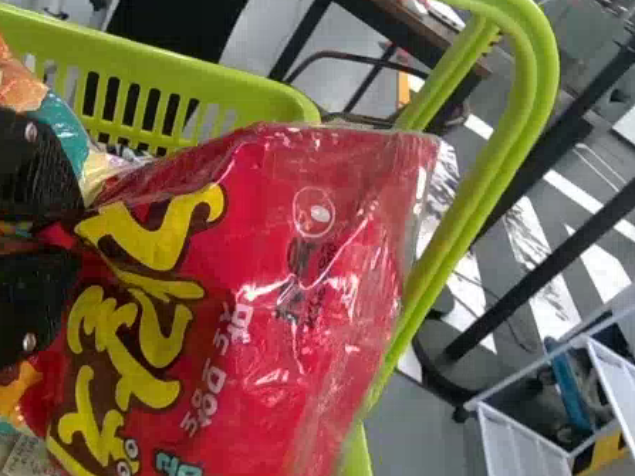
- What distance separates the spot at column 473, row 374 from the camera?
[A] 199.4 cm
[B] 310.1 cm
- A
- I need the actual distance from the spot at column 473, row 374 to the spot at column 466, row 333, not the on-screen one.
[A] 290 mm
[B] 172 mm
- B
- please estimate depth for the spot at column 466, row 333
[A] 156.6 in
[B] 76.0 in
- B
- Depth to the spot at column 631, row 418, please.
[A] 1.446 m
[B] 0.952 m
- A
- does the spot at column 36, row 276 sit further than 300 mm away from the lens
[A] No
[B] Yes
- A
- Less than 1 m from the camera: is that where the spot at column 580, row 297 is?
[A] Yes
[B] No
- B
